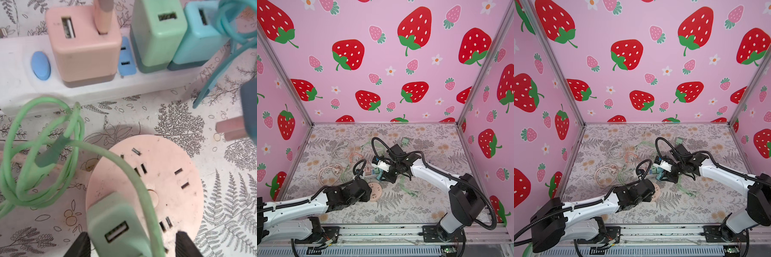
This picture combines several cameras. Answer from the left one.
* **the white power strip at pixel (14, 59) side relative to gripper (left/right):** left
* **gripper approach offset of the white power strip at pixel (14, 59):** 8.0 cm
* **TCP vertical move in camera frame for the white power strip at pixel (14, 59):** up
